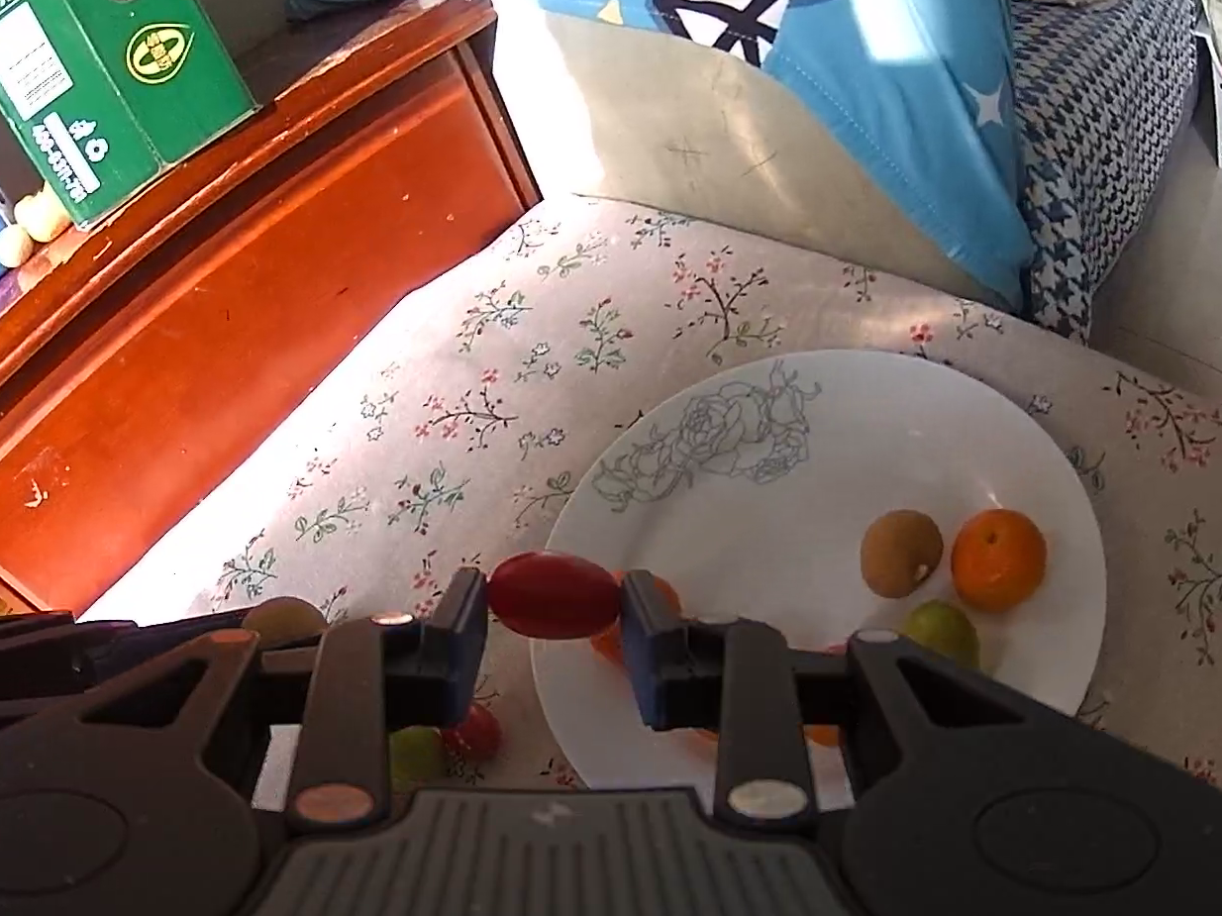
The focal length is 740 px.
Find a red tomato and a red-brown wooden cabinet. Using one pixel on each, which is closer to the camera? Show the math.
Red tomato: pixel (553, 595), depth: about 13.6 cm
Red-brown wooden cabinet: pixel (214, 303), depth: about 38.8 cm
Compare the depths: 13.6 < 38.8
Closer: red tomato
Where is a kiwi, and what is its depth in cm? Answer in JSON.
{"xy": [902, 551], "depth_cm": 21.2}
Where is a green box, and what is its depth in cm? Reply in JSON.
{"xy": [85, 16], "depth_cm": 26.5}
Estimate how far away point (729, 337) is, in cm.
33.7
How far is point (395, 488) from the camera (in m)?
0.361
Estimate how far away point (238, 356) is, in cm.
40.9
